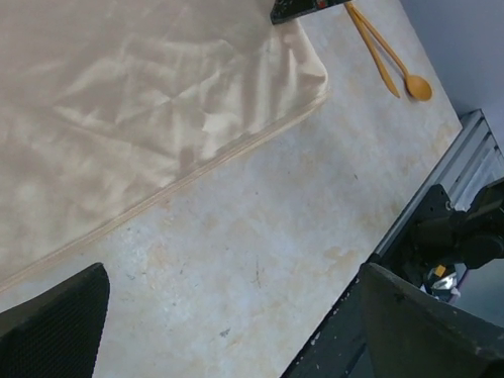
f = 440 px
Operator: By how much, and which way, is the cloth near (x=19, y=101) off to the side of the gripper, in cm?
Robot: left 16.4 centimeters
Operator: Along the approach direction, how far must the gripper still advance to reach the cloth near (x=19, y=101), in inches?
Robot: about 7.9 inches
